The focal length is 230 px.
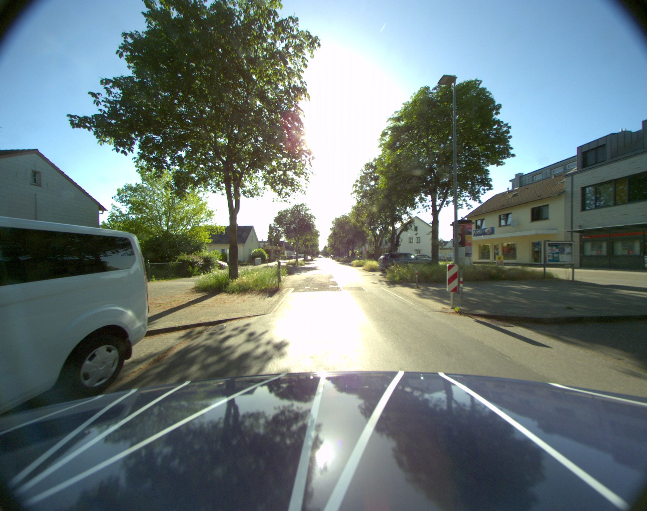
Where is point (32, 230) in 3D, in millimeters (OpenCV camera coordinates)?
(-19063, -1760, 14807)

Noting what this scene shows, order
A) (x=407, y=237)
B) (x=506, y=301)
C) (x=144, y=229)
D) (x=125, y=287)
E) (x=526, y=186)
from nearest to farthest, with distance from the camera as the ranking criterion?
(x=125, y=287), (x=506, y=301), (x=144, y=229), (x=526, y=186), (x=407, y=237)

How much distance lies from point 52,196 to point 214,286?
17.1 m

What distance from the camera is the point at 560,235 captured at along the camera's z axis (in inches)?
740

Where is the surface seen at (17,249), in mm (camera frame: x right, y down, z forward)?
(-2818, -80, 2082)

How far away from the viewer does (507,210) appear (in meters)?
23.7

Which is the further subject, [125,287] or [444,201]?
[444,201]

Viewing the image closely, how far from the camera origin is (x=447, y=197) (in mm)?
13840

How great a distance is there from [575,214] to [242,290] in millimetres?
24900

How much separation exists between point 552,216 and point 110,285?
27927 mm

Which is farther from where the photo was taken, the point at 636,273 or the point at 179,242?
the point at 179,242

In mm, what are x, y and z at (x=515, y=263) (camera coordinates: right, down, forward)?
(19218, 516, 22875)

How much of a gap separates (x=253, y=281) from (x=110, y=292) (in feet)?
25.8

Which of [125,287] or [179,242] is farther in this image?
[179,242]

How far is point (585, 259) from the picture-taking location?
1722 cm

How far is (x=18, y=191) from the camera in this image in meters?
14.2

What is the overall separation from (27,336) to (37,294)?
15.1 inches

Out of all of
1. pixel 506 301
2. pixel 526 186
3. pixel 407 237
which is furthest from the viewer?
pixel 407 237

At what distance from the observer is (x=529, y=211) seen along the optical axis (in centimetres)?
2139

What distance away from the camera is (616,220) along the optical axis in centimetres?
1537

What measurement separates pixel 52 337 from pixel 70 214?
22.5 metres

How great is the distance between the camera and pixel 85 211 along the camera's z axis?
18.2 meters

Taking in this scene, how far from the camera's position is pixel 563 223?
18.6 metres
